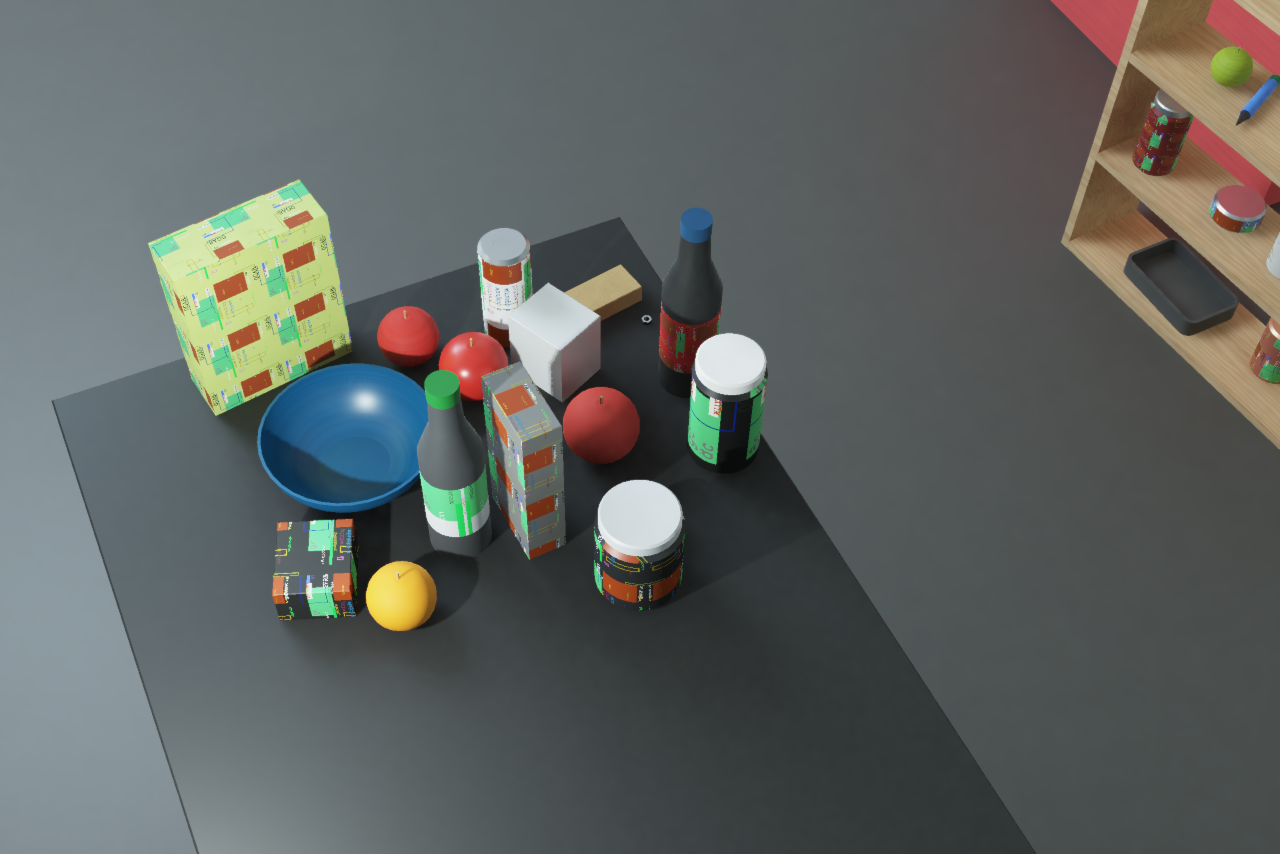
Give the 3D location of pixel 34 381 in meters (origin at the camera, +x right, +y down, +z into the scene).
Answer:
(-1.018, -0.076, 2.681)

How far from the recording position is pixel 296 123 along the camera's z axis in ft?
10.120

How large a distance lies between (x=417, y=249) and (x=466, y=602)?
148.5cm

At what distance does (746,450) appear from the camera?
1.572 m

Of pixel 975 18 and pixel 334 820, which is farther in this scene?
pixel 975 18

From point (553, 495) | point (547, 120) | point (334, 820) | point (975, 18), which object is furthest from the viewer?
point (975, 18)

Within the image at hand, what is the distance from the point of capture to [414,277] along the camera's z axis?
284.2 centimetres

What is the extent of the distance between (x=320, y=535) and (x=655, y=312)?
456 mm

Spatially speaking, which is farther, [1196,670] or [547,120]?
[547,120]

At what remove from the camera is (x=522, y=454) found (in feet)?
4.588

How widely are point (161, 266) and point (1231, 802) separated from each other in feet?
5.376

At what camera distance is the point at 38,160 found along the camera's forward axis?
3.009 m

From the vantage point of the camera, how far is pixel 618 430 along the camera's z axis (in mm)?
1556

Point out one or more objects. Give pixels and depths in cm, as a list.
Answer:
- box (254, 295): 154.7 cm

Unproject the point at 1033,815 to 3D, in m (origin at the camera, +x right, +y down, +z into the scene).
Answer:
(0.552, 0.545, 2.235)

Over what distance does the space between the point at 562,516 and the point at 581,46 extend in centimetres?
193.9

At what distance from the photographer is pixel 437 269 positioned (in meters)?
2.855

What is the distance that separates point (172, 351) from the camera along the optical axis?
107.34 inches
